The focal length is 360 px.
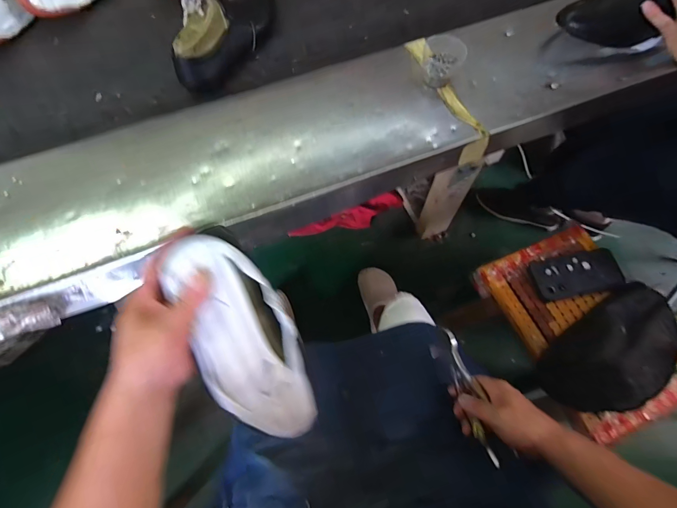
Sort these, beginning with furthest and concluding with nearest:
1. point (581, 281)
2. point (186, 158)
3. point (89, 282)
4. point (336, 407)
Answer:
1. point (581, 281)
2. point (336, 407)
3. point (186, 158)
4. point (89, 282)

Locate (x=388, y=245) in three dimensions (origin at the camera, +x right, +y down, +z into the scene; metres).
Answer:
(0.177, -0.030, 1.259)

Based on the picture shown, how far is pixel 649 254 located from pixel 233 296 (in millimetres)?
1437

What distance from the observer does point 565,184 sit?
3.461 ft

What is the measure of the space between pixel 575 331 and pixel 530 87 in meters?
0.417

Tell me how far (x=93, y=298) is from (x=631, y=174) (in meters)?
1.104

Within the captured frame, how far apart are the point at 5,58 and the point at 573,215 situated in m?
1.439

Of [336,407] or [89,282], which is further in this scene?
[336,407]

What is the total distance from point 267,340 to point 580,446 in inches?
14.71

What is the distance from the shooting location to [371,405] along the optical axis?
588mm

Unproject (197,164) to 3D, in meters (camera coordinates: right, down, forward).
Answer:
(-0.207, -0.131, 0.520)

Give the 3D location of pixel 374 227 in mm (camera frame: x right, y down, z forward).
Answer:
(126, -93, 1259)

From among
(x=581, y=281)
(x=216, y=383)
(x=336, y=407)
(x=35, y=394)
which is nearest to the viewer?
(x=216, y=383)

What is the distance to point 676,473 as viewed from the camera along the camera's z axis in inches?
41.62

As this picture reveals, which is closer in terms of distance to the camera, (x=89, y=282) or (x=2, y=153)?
(x=89, y=282)

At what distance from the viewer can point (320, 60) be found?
2.154 ft

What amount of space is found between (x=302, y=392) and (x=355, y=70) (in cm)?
50.9

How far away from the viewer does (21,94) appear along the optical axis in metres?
0.610

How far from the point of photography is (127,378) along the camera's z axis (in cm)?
30.4

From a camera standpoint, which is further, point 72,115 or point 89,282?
point 72,115

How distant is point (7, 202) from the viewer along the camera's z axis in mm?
509

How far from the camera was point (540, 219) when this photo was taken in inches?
47.88

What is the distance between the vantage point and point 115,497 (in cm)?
29.1
